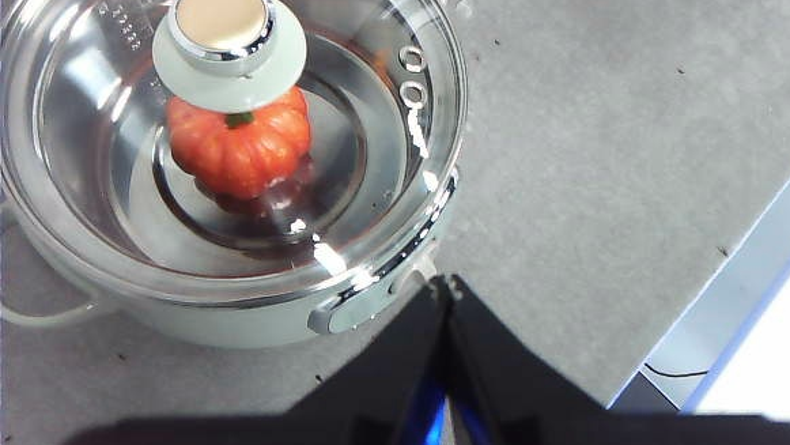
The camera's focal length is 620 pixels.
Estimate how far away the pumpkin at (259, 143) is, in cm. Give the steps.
Real size ≈ 7.7 cm
Edge pixels: (172, 151), (310, 139)
Size in the image = √((310 - 172)² + (151 - 139)²) = 139 px
Depth = focal length × real size / size in the image = 620 × 7.7 / 139 = 34.3 cm
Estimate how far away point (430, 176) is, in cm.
33.2
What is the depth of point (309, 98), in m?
0.466
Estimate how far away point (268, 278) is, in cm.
29.7
